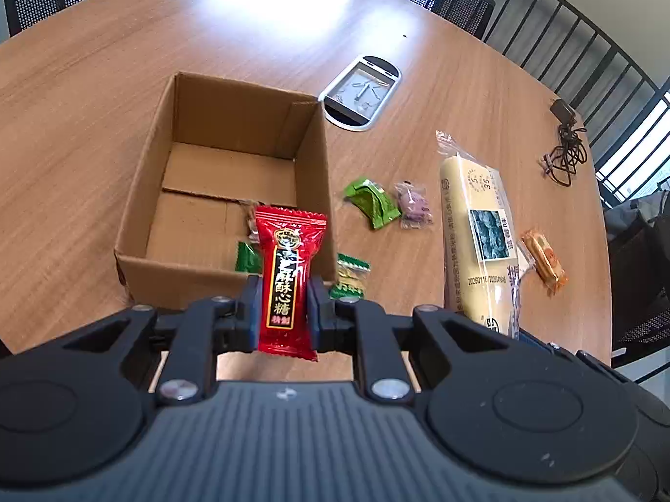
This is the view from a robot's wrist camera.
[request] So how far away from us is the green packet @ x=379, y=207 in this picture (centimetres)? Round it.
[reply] 41
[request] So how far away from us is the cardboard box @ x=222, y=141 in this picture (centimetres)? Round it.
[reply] 41
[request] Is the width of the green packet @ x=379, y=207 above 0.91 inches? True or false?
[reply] true
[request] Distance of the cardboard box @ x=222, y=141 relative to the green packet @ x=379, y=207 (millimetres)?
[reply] 196
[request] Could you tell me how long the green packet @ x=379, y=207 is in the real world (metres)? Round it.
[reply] 0.06
